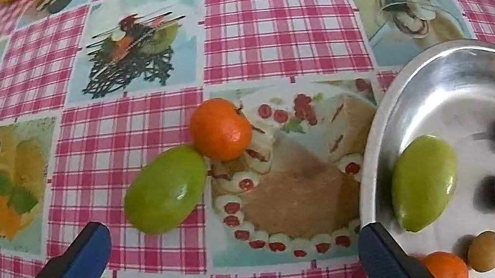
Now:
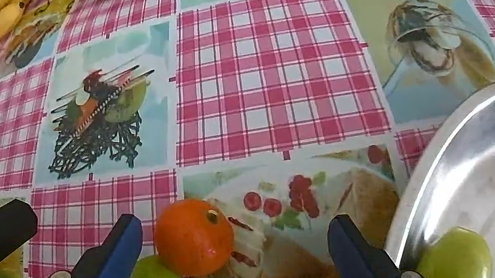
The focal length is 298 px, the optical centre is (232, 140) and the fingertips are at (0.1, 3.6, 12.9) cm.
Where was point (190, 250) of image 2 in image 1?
[217, 135]
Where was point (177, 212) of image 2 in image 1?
[208, 106]
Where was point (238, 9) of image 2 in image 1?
out of view
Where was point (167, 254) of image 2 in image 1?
[197, 138]
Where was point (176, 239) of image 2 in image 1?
[206, 126]
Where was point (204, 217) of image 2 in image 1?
[232, 109]
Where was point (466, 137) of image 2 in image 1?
[431, 78]
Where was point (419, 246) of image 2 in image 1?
[395, 156]
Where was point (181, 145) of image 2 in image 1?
[208, 69]
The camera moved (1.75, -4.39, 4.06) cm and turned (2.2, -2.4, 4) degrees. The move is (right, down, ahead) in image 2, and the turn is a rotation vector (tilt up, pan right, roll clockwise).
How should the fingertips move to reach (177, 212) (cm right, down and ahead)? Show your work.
In image 1: (208, 106)
Lens distortion: small
Corrected for the turn = (208, 106) rotated by (-2.2, 2.4, -4) degrees = (219, 119)
Shift in y = 119 − 212 = -93 px
Pixels from centre = 119 − 140 = -21 px
Depth = (focal length × move down − pixels from centre × move ahead) ÷ shift = (298 × (-4.39) − (-21) × 4.06) ÷ (-93) = (-1308.22 − (-85.26)) ÷ (-93) = -1222.96 ÷ (-93) = 13.2 cm
Right of the camera ≈ -2.5 cm
Down from the camera ≈ 3.3 cm
From the fingertips = (right, down, depth) − fingertips = (-2.5, 3.3, 13.2) − (0.1, 3.6, 12.9) = (-2.6, -0.3, 0.3) cm
Between the fingers? maybe
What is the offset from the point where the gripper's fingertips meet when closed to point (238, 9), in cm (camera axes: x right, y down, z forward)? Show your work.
In image 1: out of view, so can't triangulate
Depth by eye ≈ 20.1 cm
Right of the camera ≈ 0.4 cm
Down from the camera ≈ -9.5 cm
From the fingertips = (right, down, depth) − fingertips = (0.4, -9.5, 20.1) − (0.1, 3.6, 12.9) = (0.3, -13.1, 7.2) cm
Between the fingers? no
